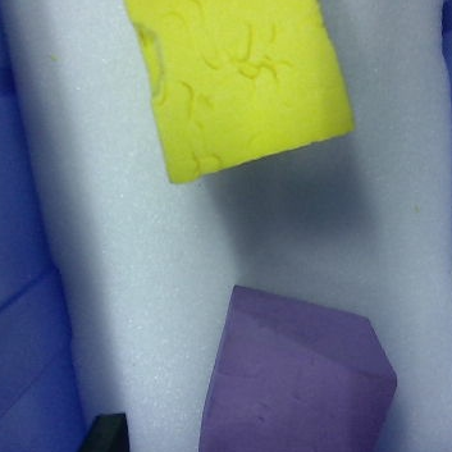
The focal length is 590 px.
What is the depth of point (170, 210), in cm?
24.3
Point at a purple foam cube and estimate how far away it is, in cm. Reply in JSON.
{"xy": [288, 414], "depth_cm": 19.8}
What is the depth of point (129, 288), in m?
0.249
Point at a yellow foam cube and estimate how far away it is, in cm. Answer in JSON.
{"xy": [238, 58], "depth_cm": 17.3}
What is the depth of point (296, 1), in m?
0.170
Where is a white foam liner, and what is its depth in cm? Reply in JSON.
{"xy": [103, 226], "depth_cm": 24.4}
